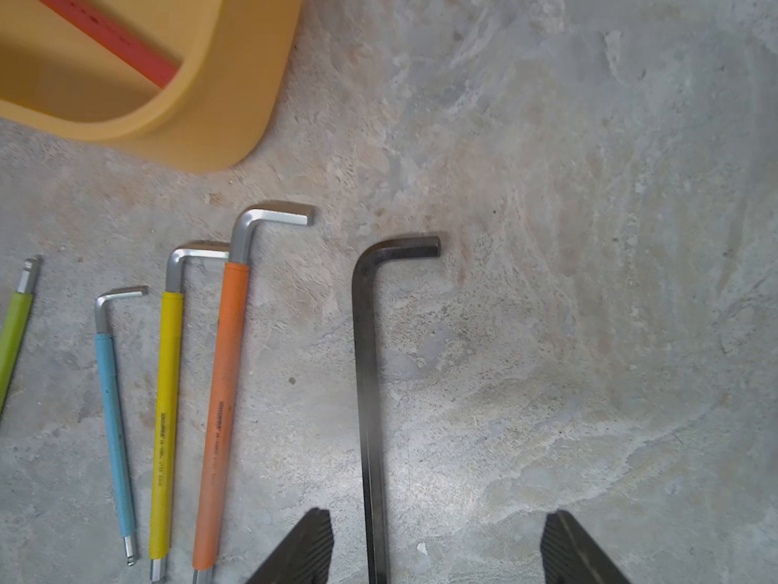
Measured from the fingertips, the shallow yellow-orange plastic storage box near <33, 71> is 31.0 centimetres away.
